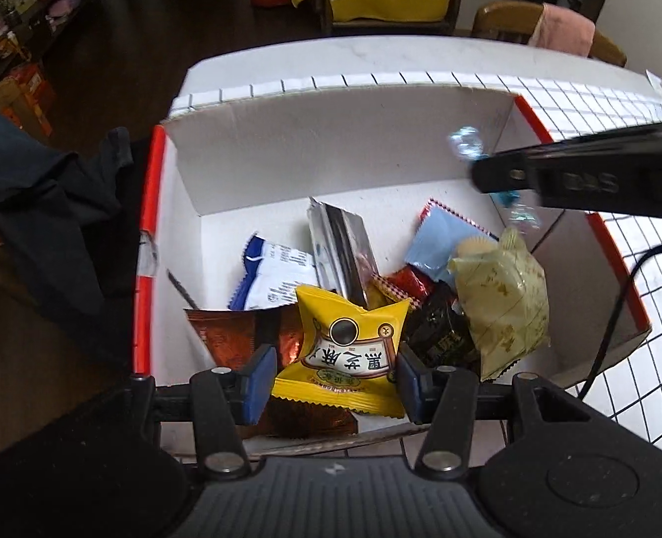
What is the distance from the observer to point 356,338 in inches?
5.94

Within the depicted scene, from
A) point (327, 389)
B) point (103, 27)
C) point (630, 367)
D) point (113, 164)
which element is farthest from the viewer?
point (103, 27)

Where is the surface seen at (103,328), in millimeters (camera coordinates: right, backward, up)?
(-438, -612, -115)

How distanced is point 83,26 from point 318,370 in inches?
144.07

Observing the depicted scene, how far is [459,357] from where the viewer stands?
0.201 metres

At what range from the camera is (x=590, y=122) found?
411 millimetres

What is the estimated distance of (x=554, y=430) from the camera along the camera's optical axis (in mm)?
62

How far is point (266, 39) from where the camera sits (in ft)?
5.800

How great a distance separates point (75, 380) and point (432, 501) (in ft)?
3.926

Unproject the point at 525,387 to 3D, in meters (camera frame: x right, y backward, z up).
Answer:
(0.052, -0.086, -0.032)

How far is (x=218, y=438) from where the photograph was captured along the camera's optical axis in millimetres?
68

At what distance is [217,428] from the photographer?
0.072m

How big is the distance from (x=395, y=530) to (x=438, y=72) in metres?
0.511

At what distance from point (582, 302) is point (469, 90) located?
17.7cm

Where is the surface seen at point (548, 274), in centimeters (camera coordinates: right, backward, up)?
(17.0, -25.4, -0.5)

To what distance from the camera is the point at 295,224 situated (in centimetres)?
30.7

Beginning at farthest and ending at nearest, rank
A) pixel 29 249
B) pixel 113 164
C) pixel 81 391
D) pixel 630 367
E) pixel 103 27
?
1. pixel 103 27
2. pixel 81 391
3. pixel 113 164
4. pixel 29 249
5. pixel 630 367

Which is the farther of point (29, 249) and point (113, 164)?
point (113, 164)

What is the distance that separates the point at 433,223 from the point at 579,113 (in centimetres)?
38.1

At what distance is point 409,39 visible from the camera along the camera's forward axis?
0.480 m

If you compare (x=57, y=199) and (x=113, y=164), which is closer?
(x=57, y=199)

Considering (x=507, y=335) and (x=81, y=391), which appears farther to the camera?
(x=81, y=391)

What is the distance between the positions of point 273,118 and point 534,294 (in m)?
0.203
